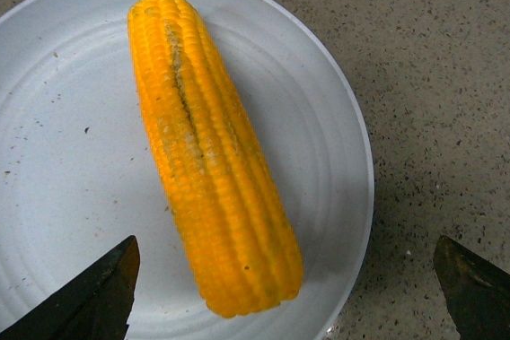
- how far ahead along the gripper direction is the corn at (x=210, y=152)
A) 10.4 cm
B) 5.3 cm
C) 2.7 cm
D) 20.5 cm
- B
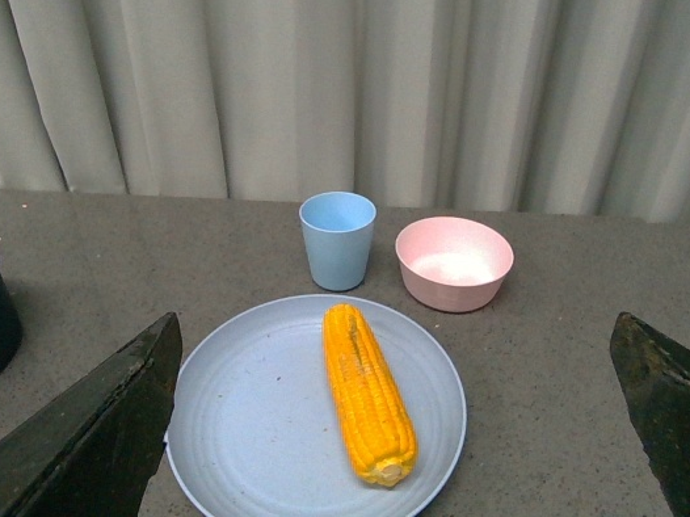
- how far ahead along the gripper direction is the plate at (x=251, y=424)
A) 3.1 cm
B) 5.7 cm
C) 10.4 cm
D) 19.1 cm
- D
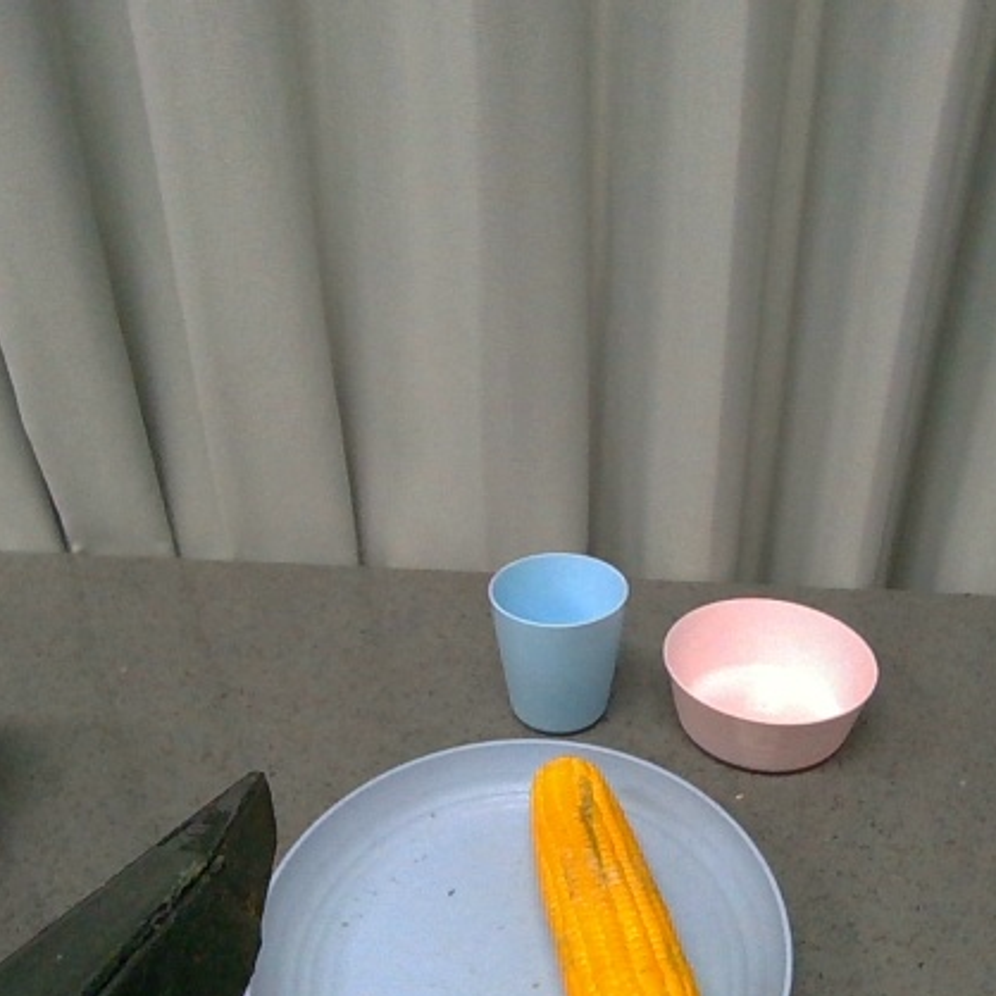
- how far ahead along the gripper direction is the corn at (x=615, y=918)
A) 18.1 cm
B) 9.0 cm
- A
